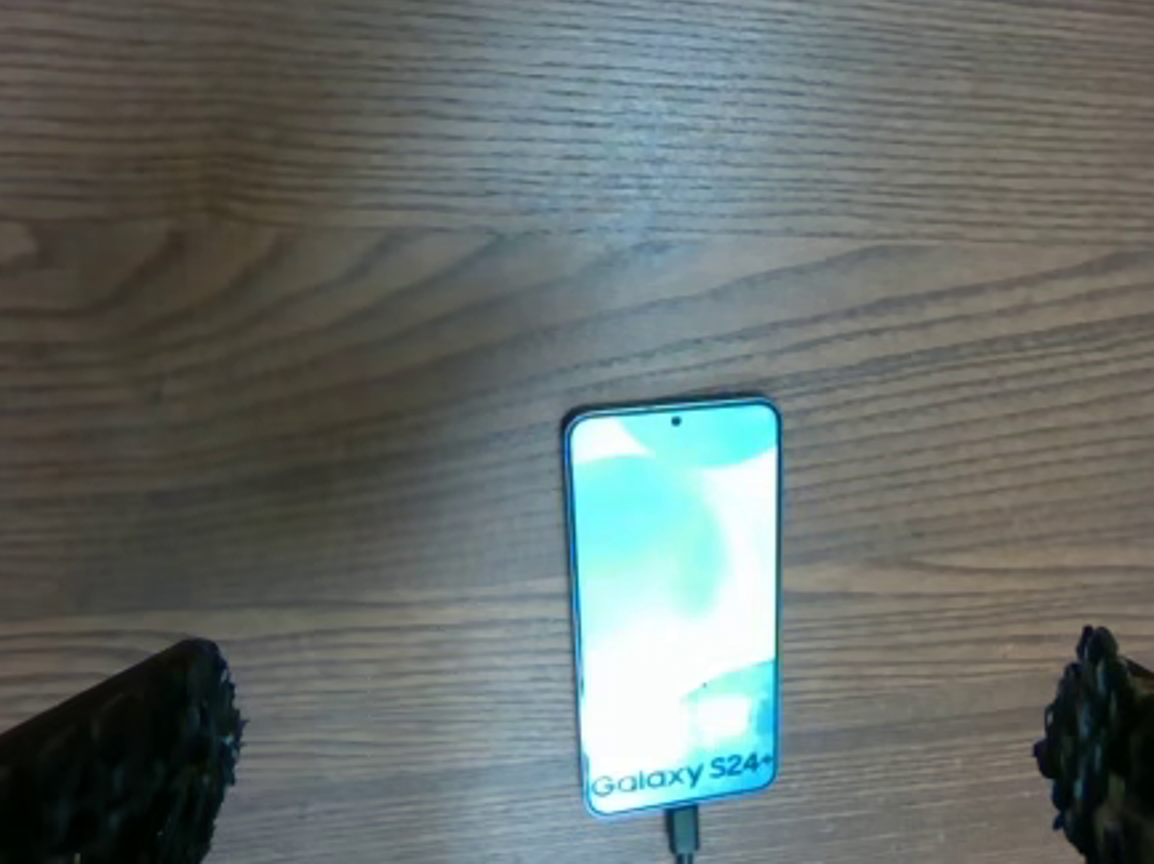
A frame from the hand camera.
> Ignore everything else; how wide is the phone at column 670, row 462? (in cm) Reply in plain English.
Measured across, the phone at column 670, row 462 comes to 7.4 cm.
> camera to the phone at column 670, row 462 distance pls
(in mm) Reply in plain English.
The depth of the phone at column 670, row 462 is 293 mm.
